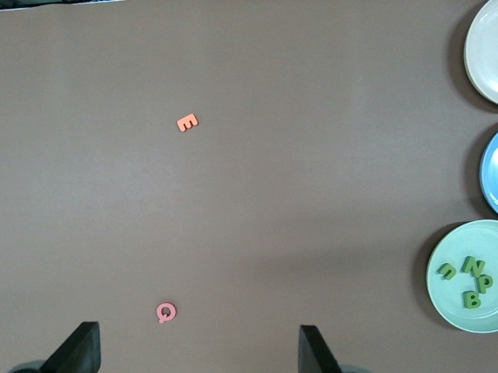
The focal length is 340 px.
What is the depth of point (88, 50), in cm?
58.1
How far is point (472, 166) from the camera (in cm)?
59.5
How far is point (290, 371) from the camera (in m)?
0.611
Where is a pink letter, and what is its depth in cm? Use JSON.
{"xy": [167, 311], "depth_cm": 60.2}
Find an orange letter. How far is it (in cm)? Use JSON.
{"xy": [188, 122], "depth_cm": 58.3}
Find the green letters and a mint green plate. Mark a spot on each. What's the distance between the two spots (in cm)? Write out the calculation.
Green letters: at (466, 265), depth ~ 59.0 cm
Mint green plate: at (450, 301), depth ~ 59.8 cm
Difference across the image ~ 7.1 cm
Depth difference = 59.8 - 59.0 = 0.8 cm
Total distance = sqrt(difference across the image**2 + depth difference**2) = sqrt(7.1**2 + 0.8**2) = 7.1 cm
